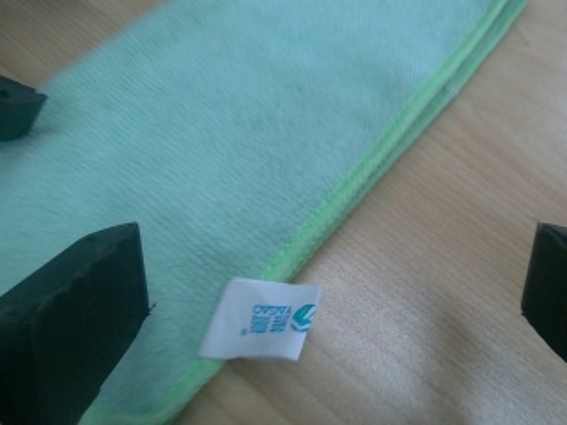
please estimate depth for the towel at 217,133 about 14.2 centimeters
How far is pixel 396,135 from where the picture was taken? about 13.8 centimeters
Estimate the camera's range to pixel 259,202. about 12.8 centimeters
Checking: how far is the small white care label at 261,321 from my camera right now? about 10.7 centimeters
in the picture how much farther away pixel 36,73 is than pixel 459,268 about 4.1 centimeters
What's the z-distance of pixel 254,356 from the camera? about 10.8 centimeters
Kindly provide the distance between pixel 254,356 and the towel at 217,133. about 7.8 centimeters
